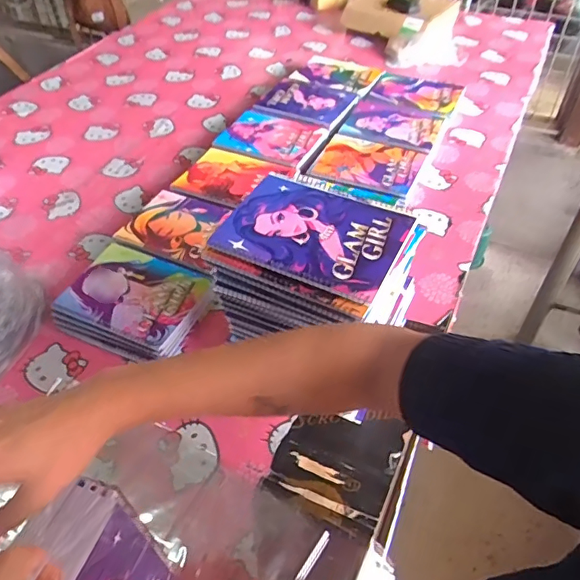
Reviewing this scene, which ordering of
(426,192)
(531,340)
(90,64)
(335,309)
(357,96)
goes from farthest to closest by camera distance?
1. (531,340)
2. (90,64)
3. (357,96)
4. (426,192)
5. (335,309)

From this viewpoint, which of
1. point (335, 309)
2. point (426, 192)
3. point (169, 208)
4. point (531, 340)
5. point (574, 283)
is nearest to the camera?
point (335, 309)

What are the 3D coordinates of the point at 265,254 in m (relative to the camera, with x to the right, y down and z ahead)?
(-0.027, -0.039, 0.552)

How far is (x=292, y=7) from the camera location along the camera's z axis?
176.1 cm

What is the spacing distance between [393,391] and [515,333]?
1.832 meters

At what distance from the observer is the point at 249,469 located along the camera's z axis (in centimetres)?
62.6

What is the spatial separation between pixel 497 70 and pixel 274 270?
131.7 centimetres

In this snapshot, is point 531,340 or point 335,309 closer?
point 335,309

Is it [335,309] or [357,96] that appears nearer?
[335,309]

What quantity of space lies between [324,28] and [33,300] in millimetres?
1380

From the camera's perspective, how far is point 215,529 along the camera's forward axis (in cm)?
59.1

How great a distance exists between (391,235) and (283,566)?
1.253 ft

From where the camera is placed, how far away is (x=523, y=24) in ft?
6.075

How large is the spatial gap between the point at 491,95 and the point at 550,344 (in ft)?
3.159

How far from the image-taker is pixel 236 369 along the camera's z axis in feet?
1.261

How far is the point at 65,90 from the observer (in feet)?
4.447

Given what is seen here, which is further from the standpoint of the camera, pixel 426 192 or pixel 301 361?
pixel 426 192

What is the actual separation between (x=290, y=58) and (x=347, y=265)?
1237mm

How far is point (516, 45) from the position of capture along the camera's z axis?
1.705 meters

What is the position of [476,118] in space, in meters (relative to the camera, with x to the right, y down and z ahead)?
(0.468, -0.431, 1.274)

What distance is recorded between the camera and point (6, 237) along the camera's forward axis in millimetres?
948

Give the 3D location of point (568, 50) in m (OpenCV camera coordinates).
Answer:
(1.123, -0.968, 2.050)

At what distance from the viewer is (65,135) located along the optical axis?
1.201 m
